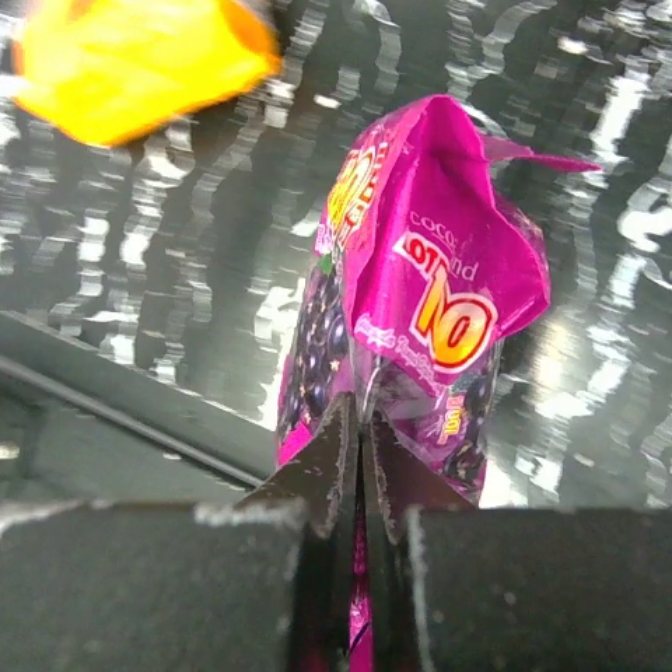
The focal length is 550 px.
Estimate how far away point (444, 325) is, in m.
0.12
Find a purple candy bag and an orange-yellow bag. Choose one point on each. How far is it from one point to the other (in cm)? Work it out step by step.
Purple candy bag: pixel (431, 269), depth: about 12.1 cm
Orange-yellow bag: pixel (107, 69), depth: about 28.2 cm
Difference across the image: about 19.6 cm
Depth difference = 28.2 - 12.1 = 16.1 cm
Straight-line distance = sqrt(difference across the image^2 + depth difference^2) = sqrt(19.6^2 + 16.1^2) = 25.4 cm
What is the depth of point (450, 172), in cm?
12.9
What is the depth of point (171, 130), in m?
0.35
